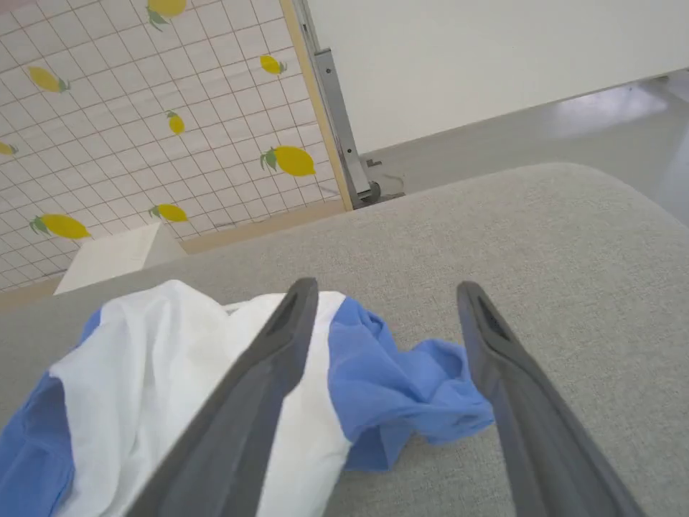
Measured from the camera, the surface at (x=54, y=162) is 79.0 centimeters away.
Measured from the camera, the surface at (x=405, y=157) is 108.0 centimeters away.
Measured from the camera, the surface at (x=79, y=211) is 87.8 centimeters away.
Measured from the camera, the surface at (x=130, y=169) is 82.2 centimeters away.
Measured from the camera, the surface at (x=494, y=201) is 36.2 centimeters away.
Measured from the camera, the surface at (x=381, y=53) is 87.2 centimeters away.
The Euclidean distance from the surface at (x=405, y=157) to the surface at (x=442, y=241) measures 80.9 centimeters.
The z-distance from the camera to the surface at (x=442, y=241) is 33.3 centimeters.
